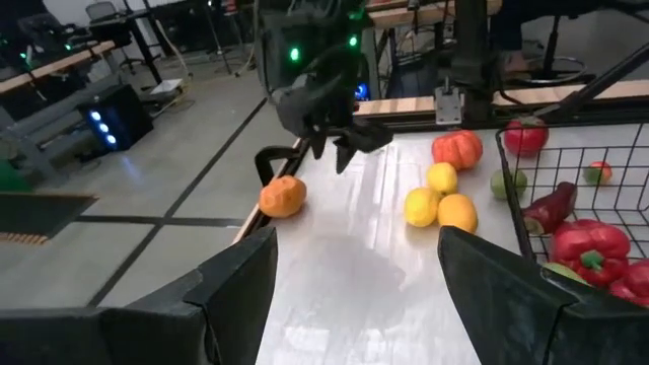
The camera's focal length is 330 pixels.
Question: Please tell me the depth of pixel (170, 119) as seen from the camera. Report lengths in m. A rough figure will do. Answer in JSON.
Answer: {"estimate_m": 3.6}

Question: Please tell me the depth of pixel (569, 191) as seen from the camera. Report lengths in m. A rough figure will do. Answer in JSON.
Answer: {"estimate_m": 0.4}

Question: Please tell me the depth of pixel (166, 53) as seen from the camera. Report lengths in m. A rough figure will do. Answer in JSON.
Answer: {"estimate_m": 5.1}

